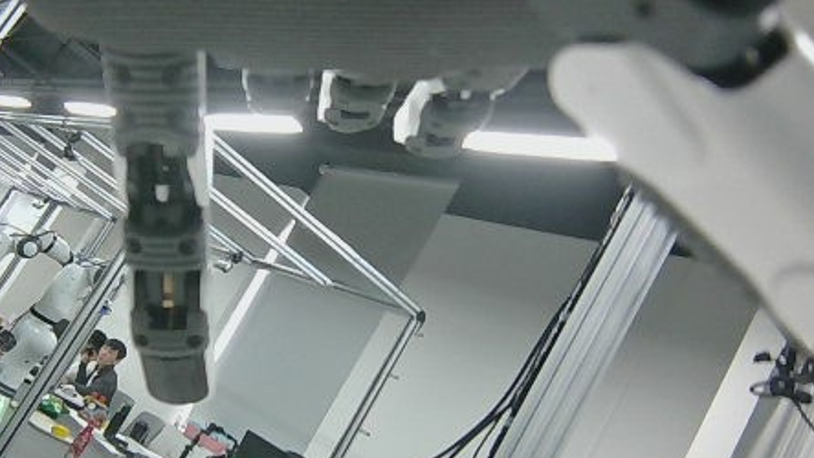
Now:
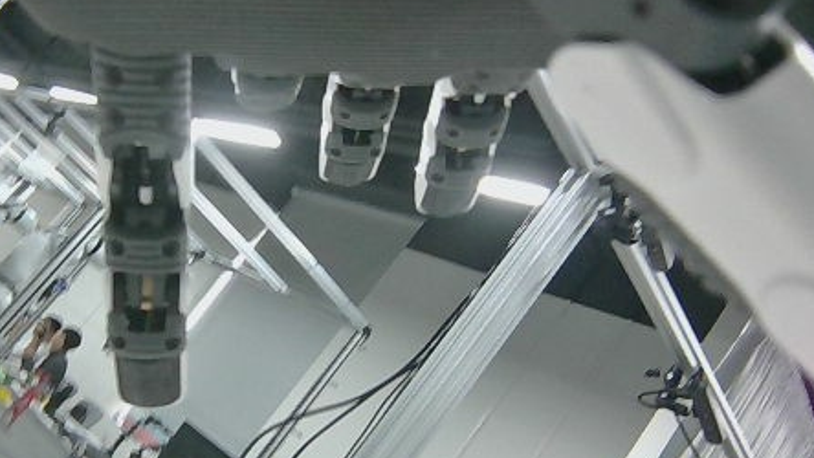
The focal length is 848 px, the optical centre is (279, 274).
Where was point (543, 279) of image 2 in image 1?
[644, 295]
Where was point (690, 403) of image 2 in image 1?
[812, 389]
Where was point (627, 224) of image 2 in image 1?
hidden
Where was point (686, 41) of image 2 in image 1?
on the gripper
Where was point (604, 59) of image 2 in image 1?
on the gripper
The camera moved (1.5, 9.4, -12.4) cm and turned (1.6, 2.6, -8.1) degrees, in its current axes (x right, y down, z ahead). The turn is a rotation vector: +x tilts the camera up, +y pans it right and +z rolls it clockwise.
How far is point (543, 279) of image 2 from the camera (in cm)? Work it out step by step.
In image 1: (644, 295)
Lens distortion: small
Corrected for the turn = (644, 295) rotated by (-1.6, -2.6, 8.1) degrees = (592, 366)
Parallax in y = 366 − 279 = 87 px
Pixels from centre = 366 − 274 = 92 px
Depth = (focal length × move down − pixels from centre × move ahead) / parallax = (848 × 9.4 − 92 × (-12.4)) / 87 = (7971.2 − (-1140.8)) / 87 = 9112 / 87 = 104.7 cm
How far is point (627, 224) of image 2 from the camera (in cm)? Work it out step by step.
In image 1: hidden, so can't triangulate
Depth ≈ 97.6 cm
